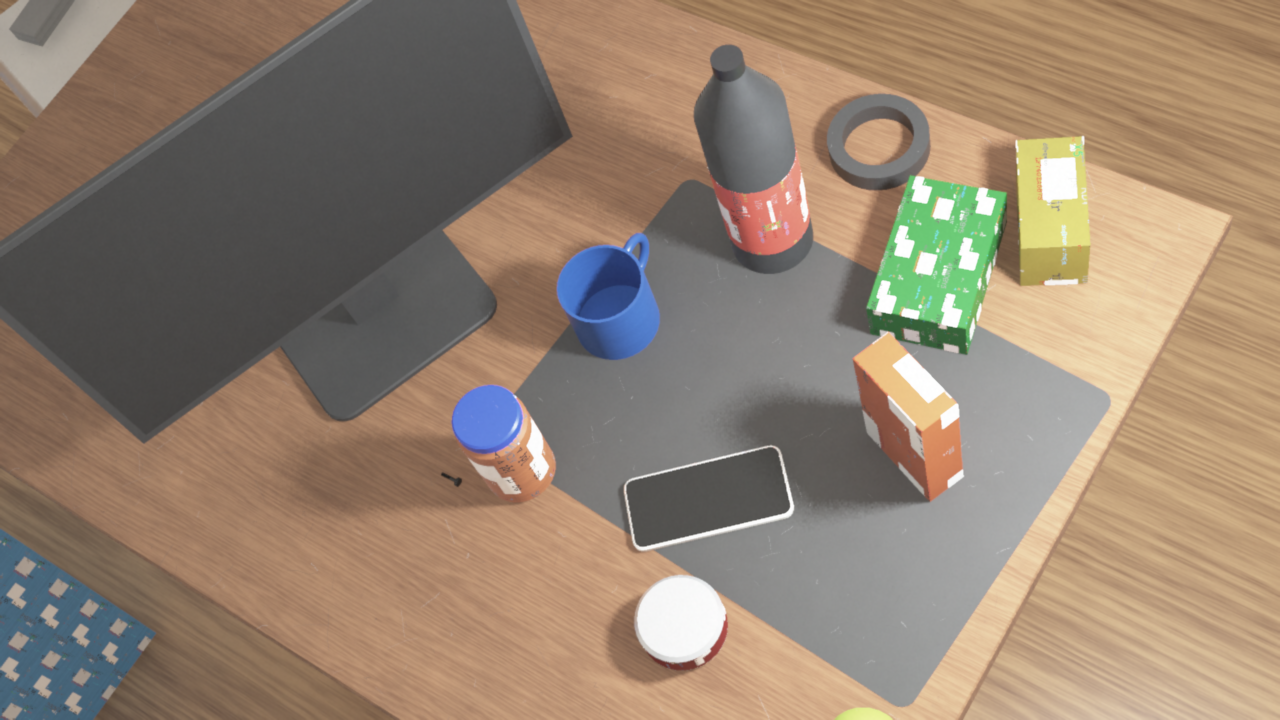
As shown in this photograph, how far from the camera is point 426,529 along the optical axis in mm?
1649

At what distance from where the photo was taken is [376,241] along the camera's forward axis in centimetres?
167.3

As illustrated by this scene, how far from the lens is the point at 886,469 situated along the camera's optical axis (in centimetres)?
157.6

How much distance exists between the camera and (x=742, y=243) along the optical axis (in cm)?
166.4

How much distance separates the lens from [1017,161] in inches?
63.69

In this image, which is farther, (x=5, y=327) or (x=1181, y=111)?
(x=1181, y=111)

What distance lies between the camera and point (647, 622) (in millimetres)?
1518

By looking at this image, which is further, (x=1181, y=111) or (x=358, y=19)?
(x=1181, y=111)

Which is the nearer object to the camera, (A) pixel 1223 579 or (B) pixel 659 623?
(B) pixel 659 623

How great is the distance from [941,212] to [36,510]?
1.686m

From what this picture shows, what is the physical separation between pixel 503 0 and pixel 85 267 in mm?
457

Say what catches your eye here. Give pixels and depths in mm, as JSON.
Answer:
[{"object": "phone", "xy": [708, 498], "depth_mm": 1592}, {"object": "can", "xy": [681, 622], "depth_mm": 1511}]

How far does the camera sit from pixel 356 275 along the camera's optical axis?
1.692 metres

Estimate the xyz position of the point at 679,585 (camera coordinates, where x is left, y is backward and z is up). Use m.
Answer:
(-0.037, -1.528, -0.212)

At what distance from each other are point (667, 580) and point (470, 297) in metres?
0.412

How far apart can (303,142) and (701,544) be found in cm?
53.9

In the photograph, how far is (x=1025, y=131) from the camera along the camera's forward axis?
259.1 cm

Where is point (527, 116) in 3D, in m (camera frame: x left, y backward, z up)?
(0.116, -1.678, 0.252)
